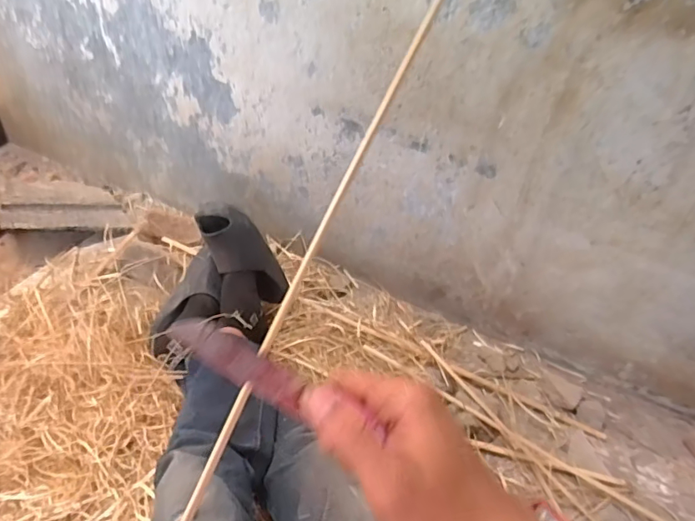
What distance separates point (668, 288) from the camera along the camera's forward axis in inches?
36.07

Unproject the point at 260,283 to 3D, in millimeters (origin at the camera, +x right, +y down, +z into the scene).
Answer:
(-175, 46, 1036)

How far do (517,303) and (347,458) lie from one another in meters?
0.906

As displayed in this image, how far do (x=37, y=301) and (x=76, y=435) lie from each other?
0.349 m

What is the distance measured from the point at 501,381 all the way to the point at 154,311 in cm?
72.1

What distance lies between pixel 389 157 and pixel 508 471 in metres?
0.635

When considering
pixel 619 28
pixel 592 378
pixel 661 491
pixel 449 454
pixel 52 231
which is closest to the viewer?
pixel 449 454

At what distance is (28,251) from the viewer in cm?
124.0

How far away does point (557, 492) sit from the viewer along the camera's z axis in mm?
880

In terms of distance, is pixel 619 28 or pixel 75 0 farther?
pixel 75 0

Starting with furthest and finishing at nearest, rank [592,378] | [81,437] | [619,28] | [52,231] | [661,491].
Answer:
[52,231]
[592,378]
[661,491]
[81,437]
[619,28]

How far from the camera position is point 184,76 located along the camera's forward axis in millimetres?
1151

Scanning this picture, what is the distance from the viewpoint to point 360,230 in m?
1.170

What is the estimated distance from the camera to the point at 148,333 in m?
1.012

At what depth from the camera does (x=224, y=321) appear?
2.979 ft

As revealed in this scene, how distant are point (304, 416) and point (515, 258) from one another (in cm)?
85.0

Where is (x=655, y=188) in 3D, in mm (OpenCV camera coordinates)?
(500, -116, 835)

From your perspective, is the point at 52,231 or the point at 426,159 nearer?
the point at 426,159

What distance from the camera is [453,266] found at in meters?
1.115

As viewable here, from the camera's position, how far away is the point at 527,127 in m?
0.885

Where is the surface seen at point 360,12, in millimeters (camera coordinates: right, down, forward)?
(23, -429, 898)

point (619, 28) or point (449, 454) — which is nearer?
point (449, 454)

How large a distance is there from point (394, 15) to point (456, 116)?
7.95 inches
